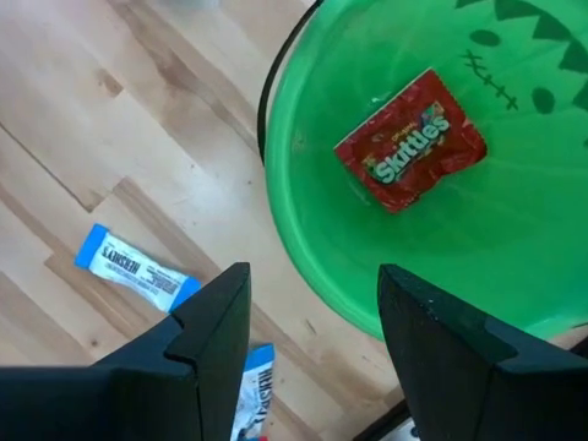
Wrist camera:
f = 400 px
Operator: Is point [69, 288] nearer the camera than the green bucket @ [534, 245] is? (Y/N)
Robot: N
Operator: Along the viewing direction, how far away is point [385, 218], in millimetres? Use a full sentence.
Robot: As far as I can tell, point [385, 218] is 288mm from the camera.
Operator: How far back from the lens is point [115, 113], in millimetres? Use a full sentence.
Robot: Point [115, 113] lies at roughly 288mm from the camera.
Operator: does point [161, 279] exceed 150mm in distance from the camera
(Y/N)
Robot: Y
